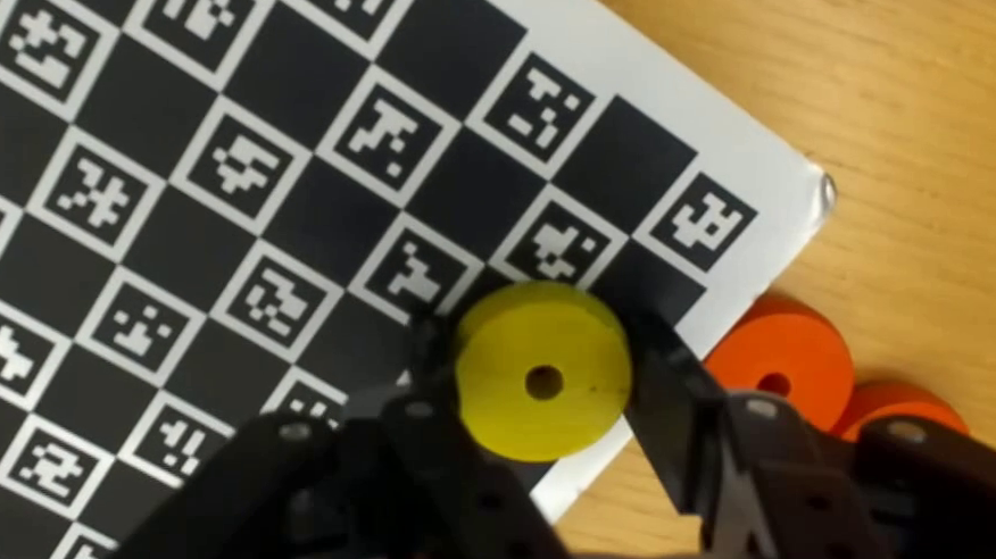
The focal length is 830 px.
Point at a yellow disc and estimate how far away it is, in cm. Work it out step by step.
Position in the image: (525, 353)
Edge pixels: (521, 282), (562, 458)
Apparent size = sqrt((562 - 521)^2 + (458 - 282)^2) = 181 px
Actual size: about 3.7 cm
Depth = focal length * actual size / apparent size = 830 * 3.7 / 181 = 17.0 cm
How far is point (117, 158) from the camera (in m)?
0.156
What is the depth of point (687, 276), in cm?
16.5
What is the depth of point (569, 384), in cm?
16.3
